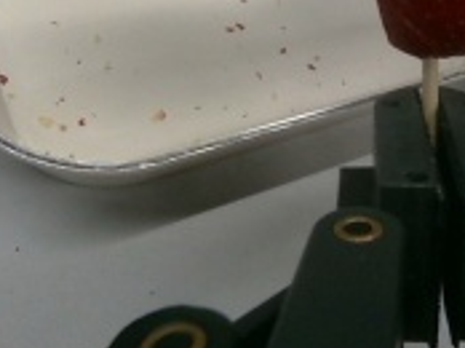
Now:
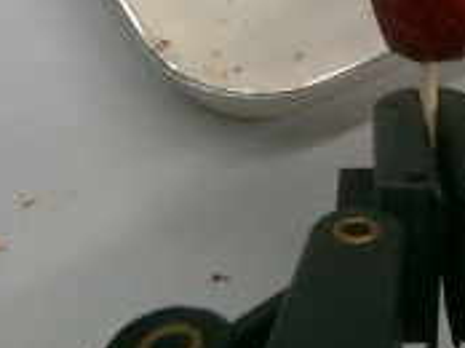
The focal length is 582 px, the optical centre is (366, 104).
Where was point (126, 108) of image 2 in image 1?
out of view
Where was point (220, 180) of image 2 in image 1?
[21, 259]
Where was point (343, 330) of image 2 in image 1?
on the gripper
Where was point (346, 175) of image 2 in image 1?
on the gripper
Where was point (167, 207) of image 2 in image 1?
out of view
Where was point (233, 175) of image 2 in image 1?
[41, 254]
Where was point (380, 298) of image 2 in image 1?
on the gripper
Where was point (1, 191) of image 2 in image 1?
out of view
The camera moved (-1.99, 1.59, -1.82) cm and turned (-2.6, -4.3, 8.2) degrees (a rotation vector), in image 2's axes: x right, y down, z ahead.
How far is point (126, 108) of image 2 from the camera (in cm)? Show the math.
In image 1: out of view, so can't triangulate
Depth: about 14.5 cm
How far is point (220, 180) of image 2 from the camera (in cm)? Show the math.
In image 1: (21, 259)
Lens distortion: small
Corrected for the turn = (21, 259) rotated by (2.6, 4.3, -8.2) degrees = (103, 268)
Disparity in x = 103 - 220 = -117 px
Pixels from centre = 103 - 366 = -263 px
Depth = (focal length * move right - pixels from centre * move ahead) / disparity = (582 * (-1.99) - (-263) * (-1.82)) / (-117) = (-1158.18 - 478.66) / (-117) = -1636.84 / (-117) = 14.0 cm
